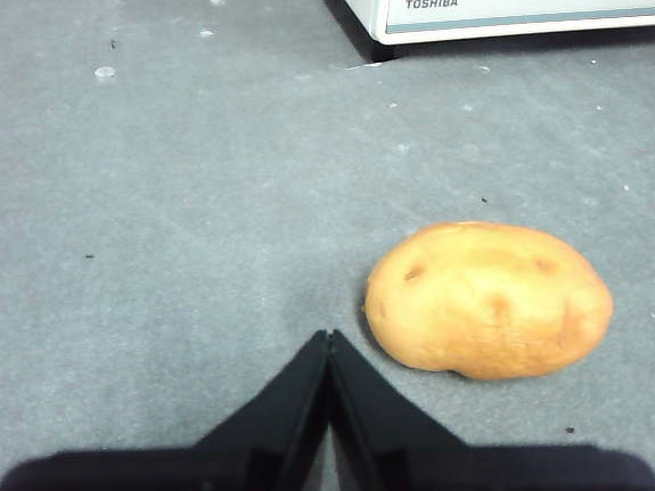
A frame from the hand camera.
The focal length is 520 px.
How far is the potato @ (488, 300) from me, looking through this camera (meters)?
Around 0.188m.
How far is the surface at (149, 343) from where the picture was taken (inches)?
Estimated at 9.0in.
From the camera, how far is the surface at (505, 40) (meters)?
Looks like 0.459m.
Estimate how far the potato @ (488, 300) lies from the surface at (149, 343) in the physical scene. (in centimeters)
It's about 14.4cm.
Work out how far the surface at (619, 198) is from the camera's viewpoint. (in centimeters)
Close to 31.2cm.
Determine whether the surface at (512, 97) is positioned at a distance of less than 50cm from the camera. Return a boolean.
True
